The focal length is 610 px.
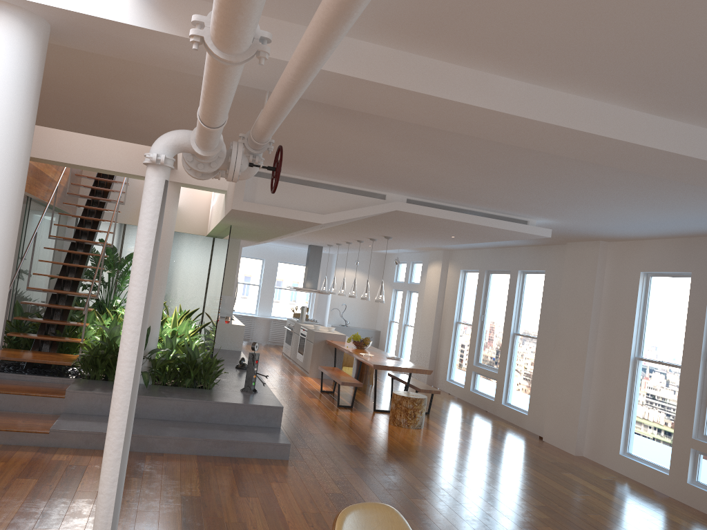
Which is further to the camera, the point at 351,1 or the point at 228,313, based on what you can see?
the point at 228,313

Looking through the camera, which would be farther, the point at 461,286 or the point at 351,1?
the point at 461,286

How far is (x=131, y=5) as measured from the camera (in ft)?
8.26

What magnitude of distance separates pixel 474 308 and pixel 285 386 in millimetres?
3632

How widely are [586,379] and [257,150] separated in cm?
585

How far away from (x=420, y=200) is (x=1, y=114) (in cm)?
446

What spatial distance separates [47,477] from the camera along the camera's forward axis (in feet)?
14.8

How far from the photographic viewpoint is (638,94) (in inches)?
117

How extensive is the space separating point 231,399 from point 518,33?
16.2 ft

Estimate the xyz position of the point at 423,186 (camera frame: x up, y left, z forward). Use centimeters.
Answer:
(73, -65, 567)

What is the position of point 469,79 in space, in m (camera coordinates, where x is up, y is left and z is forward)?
(0.89, -0.56, 2.94)

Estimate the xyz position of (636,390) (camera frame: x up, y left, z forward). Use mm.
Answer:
(-1444, -3259, 7057)

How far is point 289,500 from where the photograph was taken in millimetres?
4705

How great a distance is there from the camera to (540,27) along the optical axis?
2426 millimetres

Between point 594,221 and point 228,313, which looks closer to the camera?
point 594,221

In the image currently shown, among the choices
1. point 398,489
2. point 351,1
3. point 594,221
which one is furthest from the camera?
point 594,221

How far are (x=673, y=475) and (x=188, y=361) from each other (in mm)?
5221

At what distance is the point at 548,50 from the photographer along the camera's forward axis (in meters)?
2.62

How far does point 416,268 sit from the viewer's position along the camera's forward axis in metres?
14.1

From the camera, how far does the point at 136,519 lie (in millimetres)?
3987

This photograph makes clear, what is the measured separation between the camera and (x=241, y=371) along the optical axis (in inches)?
327

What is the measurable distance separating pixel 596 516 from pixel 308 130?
4.10 meters

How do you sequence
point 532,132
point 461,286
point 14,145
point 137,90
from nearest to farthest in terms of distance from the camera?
point 14,145 < point 532,132 < point 137,90 < point 461,286
